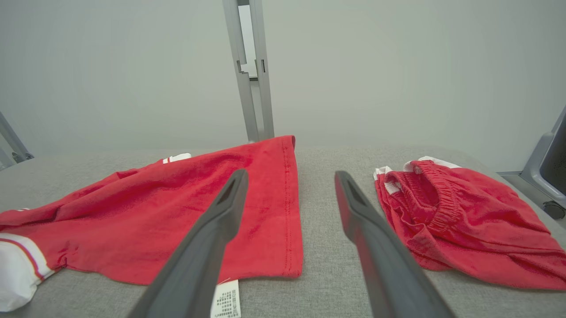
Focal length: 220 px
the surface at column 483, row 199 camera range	21.3 cm
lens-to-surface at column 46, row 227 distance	25.6 cm
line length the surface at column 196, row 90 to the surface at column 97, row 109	38.8 cm
